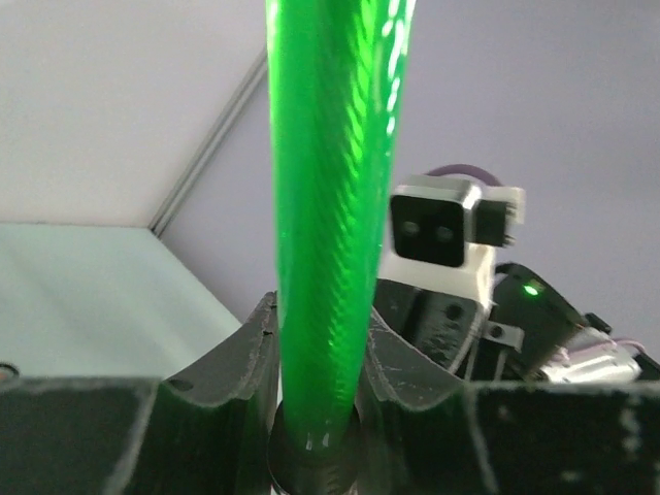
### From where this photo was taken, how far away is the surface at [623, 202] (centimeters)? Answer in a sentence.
Relative to the camera, the surface at [623, 202] sits at a depth of 74.7cm.

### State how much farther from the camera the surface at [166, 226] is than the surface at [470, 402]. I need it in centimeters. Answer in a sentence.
The additional distance from the camera to the surface at [166, 226], beyond the surface at [470, 402], is 102.4cm.

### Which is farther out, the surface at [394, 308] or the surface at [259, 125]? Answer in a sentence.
Looking at the surface at [394, 308] and the surface at [259, 125], the one further back is the surface at [259, 125].

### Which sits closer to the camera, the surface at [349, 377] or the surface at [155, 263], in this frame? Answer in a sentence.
Out of the surface at [349, 377] and the surface at [155, 263], closest to the camera is the surface at [349, 377].

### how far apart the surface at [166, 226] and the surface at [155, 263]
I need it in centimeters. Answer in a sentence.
The surface at [155, 263] lies at a distance from the surface at [166, 226] of about 17.9cm.

